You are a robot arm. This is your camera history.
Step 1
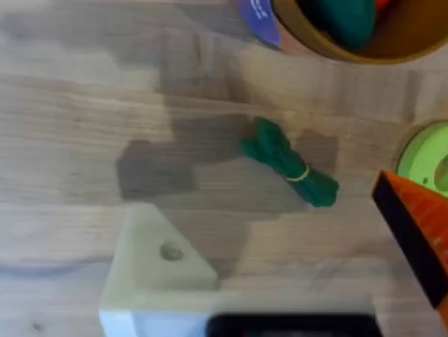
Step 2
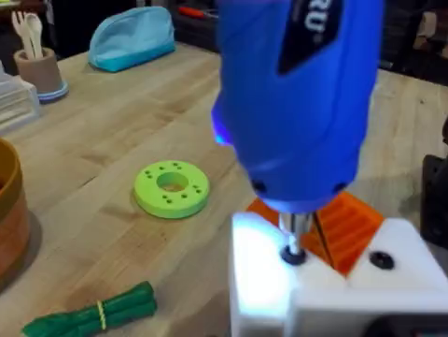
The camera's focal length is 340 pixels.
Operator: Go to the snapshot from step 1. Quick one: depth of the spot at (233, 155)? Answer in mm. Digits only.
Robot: 279
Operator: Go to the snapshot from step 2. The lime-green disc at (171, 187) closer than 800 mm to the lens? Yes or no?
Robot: Yes.
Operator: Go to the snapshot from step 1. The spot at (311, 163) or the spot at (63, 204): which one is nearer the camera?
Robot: spot at (63, 204)
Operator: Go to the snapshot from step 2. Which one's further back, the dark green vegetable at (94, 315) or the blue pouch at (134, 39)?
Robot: blue pouch
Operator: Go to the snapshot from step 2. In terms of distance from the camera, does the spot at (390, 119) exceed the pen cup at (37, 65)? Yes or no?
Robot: Yes.
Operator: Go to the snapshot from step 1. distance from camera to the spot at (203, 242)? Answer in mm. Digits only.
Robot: 293
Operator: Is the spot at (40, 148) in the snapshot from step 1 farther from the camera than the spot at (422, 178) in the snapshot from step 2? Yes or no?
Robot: No.
